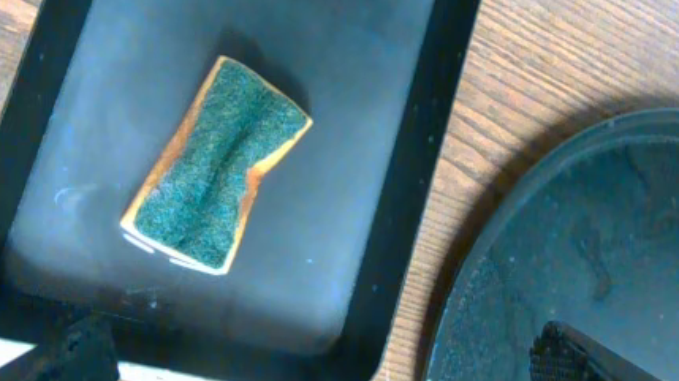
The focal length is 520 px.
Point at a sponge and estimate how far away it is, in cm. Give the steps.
Position in the image: (246, 124)
Edges: (168, 255), (270, 85)
Apparent span = √((270 − 168)² + (255 − 85)²) = 198 px
Actual span ≈ 9.0 cm
Distance from the camera = focal length × actual span / apparent span = 520 × 9.0 / 198 = 23.6 cm
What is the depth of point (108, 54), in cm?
24.8
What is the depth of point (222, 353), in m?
0.26
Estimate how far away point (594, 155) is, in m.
0.33
